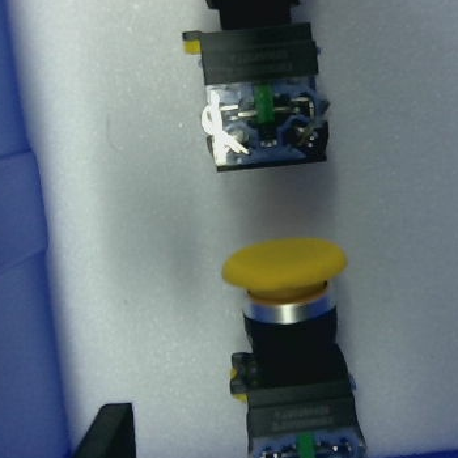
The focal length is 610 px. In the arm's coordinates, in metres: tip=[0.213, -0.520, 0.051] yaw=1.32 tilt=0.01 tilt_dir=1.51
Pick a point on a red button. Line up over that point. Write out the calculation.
Red button: pixel (249, 26)
Where the gripper would land: (319, 381)
Error right in the image ≈ -0.017 m
Error up in the image ≈ 0.104 m
Image right, in the arm's axes = (cos(yaw), sin(yaw)) = (cos(1.32), sin(1.32)) = (0.248, 0.969)
Image up, in the arm's axes = (-sin(yaw), cos(yaw)) = (-0.969, 0.248)
Move = error right · image right + error up · image up = -0.017 · (0.248, 0.969) + 0.104 · (-0.969, 0.248) = (-0.105, 0.009) m
Target = tip + move = (0.213, -0.520) + (-0.105, 0.009) = (0.108, -0.511) m
Length of the move = √((-0.105)² + 0.009²) = 0.105 m
Lined up to begin with (within 0.02 m)? 0.105 ≥ 0.02, so no
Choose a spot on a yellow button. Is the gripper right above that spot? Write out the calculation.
Yellow button: pixel (289, 365)
Where the gripper would land: (319, 381)
Error right in the image ≈ -0.008 m
Error up in the image ≈ 0.004 m
Image right, in the arm's axes = (cos(yaw), sin(yaw)) = (cos(1.32), sin(1.32)) = (0.248, 0.969)
Image up, in the arm's axes = (-sin(yaw), cos(yaw)) = (-0.969, 0.248)
Move = error right · image right + error up · image up = -0.008 · (0.248, 0.969) + 0.004 · (-0.969, 0.248) = (-0.006, -0.007) m
Target = tip + move = (0.213, -0.520) + (-0.006, -0.007) = (0.207, -0.527) m
Length of the move = √((-0.006)² + (-0.007)²) = 0.009 m
Lined up (within 0.02 m)? 0.009 < 0.02, so yes
